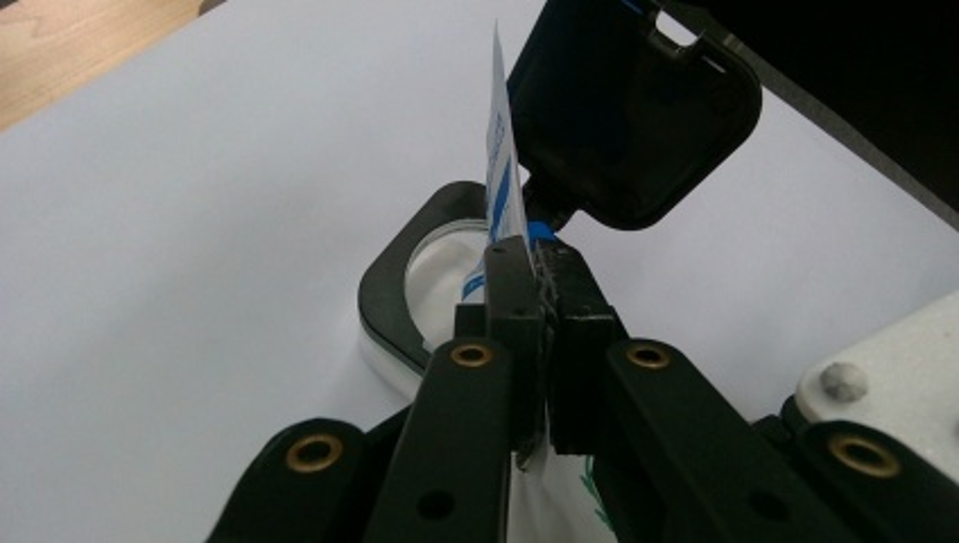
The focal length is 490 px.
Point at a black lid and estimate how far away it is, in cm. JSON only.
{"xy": [634, 105], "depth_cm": 15.6}
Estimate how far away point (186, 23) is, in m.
0.284
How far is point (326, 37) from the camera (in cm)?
30.3
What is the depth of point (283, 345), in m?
0.235
